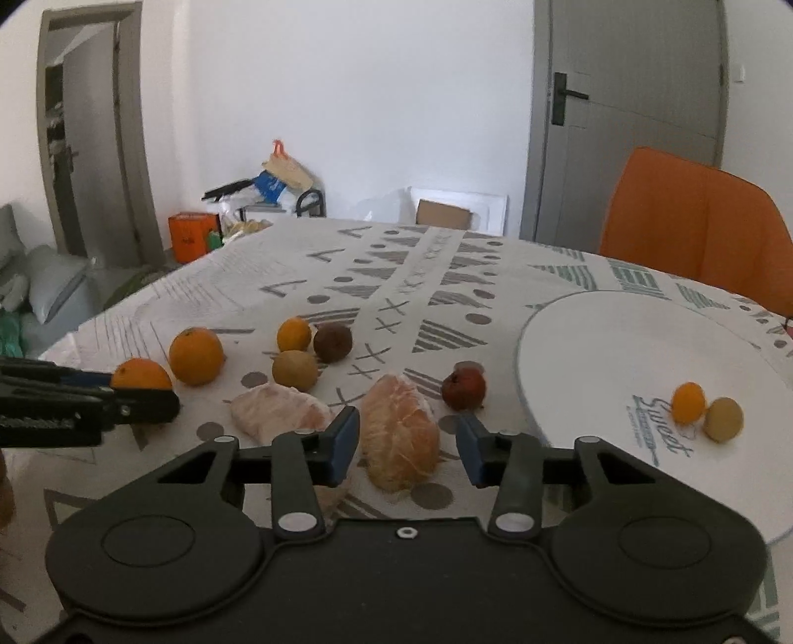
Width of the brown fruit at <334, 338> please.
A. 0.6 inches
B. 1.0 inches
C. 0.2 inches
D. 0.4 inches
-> B.
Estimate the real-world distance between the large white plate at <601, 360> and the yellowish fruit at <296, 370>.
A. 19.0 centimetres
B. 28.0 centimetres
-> A.
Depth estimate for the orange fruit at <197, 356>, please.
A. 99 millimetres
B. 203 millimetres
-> B.
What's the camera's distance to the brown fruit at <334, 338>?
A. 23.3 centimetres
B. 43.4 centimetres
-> A.
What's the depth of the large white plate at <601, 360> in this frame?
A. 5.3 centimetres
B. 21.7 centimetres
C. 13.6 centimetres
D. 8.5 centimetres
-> B.
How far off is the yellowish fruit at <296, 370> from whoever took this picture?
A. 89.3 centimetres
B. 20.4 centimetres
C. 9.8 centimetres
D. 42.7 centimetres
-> B.
